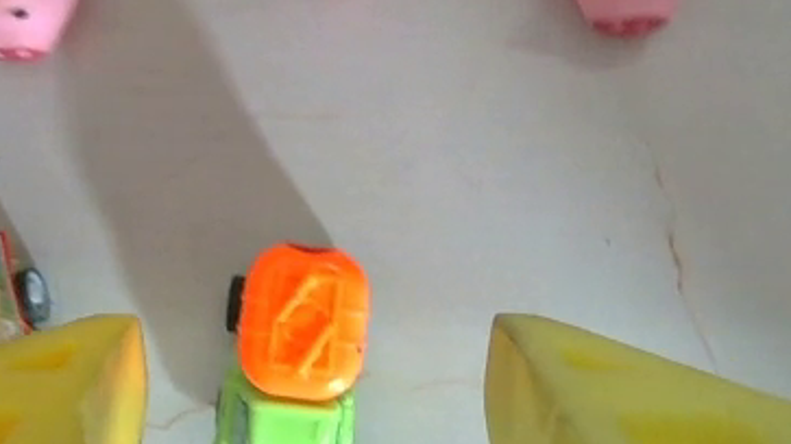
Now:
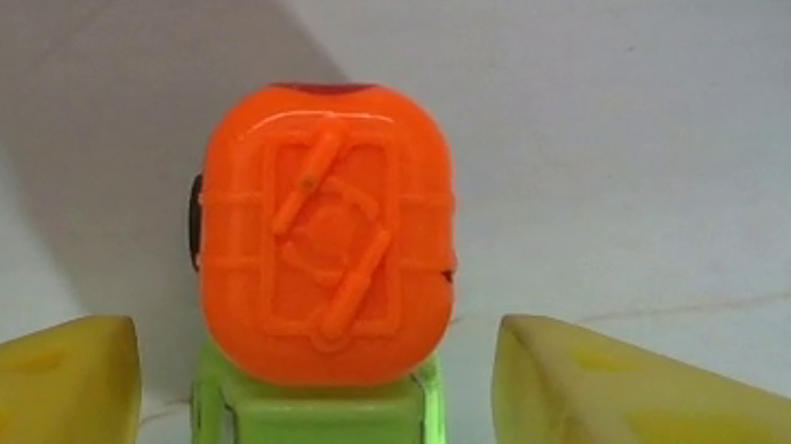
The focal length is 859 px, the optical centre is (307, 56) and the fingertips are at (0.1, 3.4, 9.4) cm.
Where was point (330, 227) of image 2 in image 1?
[305, 320]
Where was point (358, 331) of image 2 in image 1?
[312, 373]
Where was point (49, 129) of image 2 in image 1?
[146, 235]
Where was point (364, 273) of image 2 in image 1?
[319, 344]
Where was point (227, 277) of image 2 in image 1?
[254, 341]
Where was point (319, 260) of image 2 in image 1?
[298, 336]
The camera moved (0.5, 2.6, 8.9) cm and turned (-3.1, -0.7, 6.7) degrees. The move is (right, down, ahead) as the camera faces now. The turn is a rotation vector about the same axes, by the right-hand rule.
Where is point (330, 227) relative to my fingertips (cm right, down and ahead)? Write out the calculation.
Match in image 1: (305, 320)
Lens distortion: small
Without the rotation = (305, 320) rotated by (3.1, 0.7, -6.7) degrees = (343, 268)
Shift in y = 268 - 227 = 41 px
Pixels from centre = 268 - 56 = 212 px
Depth = (focal length * move down - pixels from centre * move ahead) / shift = (859 * 2.6 - 212 * 8.9) / 41 = (2233.4 - 1886.8) / 41 = 346.6 / 41 = 8.5 cm
Right of the camera = (x - centre x) * depth / focal length = (330 - 307) * 8.5 / 859 = 0.2 cm
Down from the camera = (y - centre y) * depth / focal length = (227 - 56) * 8.5 / 859 = 1.7 cm
Offset = (right, down, depth) - fingertips = (0.2, 1.7, 8.5) - (0.1, 3.4, 9.4) = (0.1, -1.7, -0.9) cm
Is that point where the fingertips would close? no
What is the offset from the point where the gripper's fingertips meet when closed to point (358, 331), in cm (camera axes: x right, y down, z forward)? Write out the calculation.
Match in image 1: (312, 373)
Lens distortion: small, but there's too little parallax to triangulate reliably
Depth by eye: about 7.8 cm
Right of the camera = (x - centre x) * depth / focal length = (358 - 307) * 7.8 / 859 = 0.5 cm
Down from the camera = (y - centre y) * depth / focal length = (331 - 56) * 7.8 / 859 = 2.5 cm
Offset = (right, down, depth) - fingertips = (0.5, 2.5, 7.8) - (0.1, 3.4, 9.4) = (0.4, -0.9, -1.6) cm
Is that point where the fingertips would close? maybe
